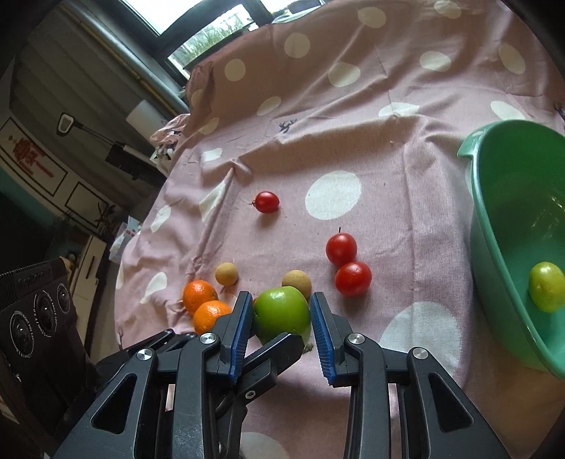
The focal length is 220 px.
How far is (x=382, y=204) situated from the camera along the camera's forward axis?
0.20m

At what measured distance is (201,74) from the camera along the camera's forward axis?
468 mm

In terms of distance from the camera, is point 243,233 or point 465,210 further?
point 243,233

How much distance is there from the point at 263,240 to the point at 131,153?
132.7 centimetres

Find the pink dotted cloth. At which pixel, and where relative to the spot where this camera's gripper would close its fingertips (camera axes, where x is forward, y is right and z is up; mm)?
(371,134), offset (94, 107, 166)

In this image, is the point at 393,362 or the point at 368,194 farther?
the point at 368,194

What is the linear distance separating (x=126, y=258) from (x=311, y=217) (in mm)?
445

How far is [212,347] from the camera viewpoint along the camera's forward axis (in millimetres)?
72

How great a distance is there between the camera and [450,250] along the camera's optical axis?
0.395 feet

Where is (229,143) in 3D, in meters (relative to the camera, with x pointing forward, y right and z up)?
(0.442, -0.118, 0.221)

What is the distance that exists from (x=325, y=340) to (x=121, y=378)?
0.08m

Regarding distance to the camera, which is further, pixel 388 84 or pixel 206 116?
pixel 206 116

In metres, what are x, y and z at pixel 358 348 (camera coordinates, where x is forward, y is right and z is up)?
(0.072, 0.029, -0.040)

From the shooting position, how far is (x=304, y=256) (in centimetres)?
22.0

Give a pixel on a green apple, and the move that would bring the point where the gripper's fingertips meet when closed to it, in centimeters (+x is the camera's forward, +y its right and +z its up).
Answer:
(281, 313), offset (-2.2, -0.1, 0.1)

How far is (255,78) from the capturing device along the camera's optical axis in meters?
0.45

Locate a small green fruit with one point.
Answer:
(547, 287)

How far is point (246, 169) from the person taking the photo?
0.32 m

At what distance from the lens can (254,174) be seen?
32.3 cm

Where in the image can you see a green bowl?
(494, 226)

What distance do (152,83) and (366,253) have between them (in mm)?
1295
